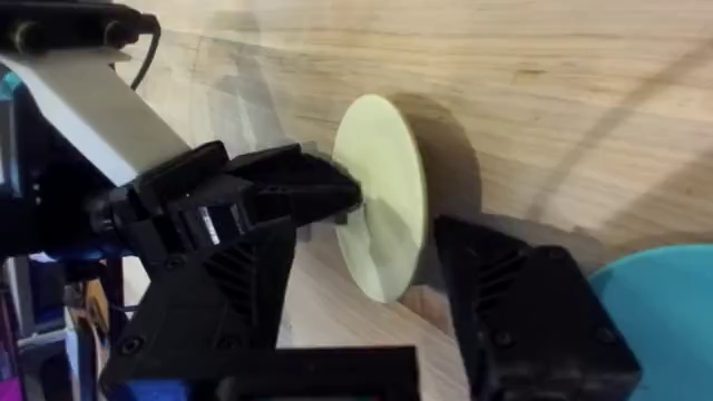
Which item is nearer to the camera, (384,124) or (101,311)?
(384,124)

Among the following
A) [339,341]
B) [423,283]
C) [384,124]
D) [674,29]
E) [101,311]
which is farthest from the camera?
[101,311]

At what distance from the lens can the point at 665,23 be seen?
0.145 m

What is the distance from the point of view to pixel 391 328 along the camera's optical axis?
26.1 cm

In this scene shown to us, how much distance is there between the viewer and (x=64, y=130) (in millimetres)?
242

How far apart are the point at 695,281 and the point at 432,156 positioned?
123 millimetres

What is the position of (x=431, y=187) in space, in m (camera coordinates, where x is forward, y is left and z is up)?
(0.226, -0.039, 0.004)

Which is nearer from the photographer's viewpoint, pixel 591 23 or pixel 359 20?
pixel 591 23

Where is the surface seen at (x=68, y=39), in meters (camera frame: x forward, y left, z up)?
(0.259, 0.187, 0.099)

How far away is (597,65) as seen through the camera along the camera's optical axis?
0.162m

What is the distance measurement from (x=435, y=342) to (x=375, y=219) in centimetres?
8.0

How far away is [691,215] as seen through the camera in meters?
0.146

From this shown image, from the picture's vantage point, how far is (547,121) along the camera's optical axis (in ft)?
0.584

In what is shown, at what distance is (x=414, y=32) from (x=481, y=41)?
4.2 cm

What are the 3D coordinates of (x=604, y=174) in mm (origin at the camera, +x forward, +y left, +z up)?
(165, -98, 8)

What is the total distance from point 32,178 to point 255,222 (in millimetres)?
158

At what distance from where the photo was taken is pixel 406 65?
0.229m

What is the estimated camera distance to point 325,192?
9.15 inches

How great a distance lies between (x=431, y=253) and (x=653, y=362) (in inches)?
4.29

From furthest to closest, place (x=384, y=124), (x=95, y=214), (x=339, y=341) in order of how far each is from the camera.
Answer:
(x=339, y=341), (x=95, y=214), (x=384, y=124)

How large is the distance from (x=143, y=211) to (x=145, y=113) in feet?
0.264

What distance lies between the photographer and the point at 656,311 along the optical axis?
0.153 metres
